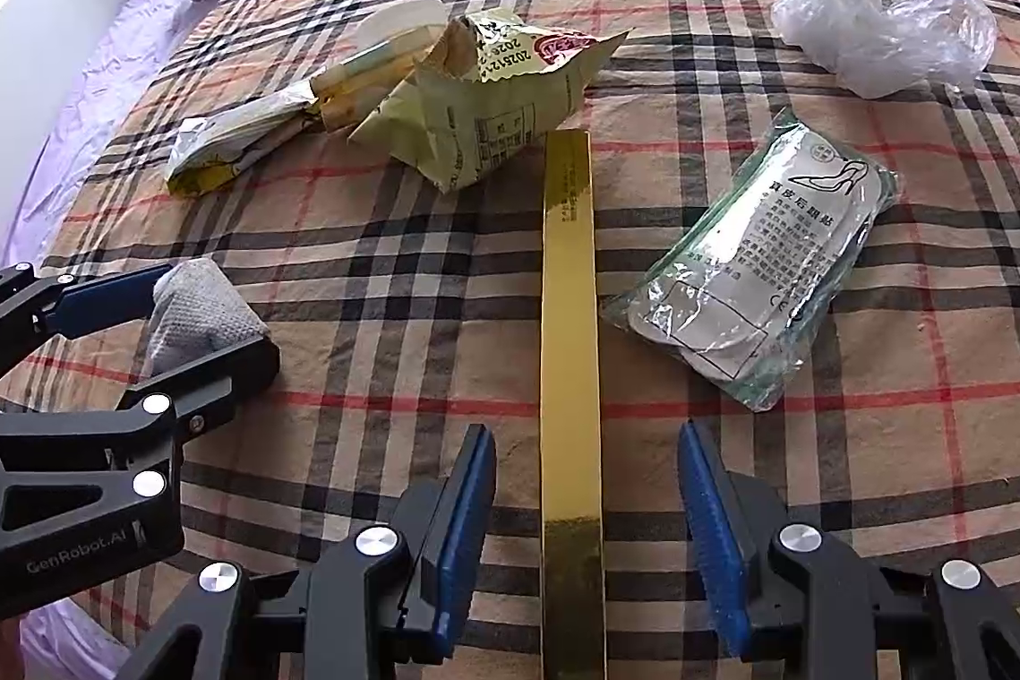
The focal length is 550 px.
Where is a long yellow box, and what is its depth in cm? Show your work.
Pixel: (570, 387)
Edge pixels: (539, 435), (601, 435)
Span in pixels = 601 − 539 = 62 px
Real span ≈ 1.4 cm
Depth = focal length × real span / span in pixels = 550 × 1.4 / 62 = 12.4 cm
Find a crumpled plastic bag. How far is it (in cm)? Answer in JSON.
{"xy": [883, 30], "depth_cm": 14.8}
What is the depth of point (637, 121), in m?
0.179
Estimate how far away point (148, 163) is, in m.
0.217
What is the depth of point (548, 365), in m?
0.127
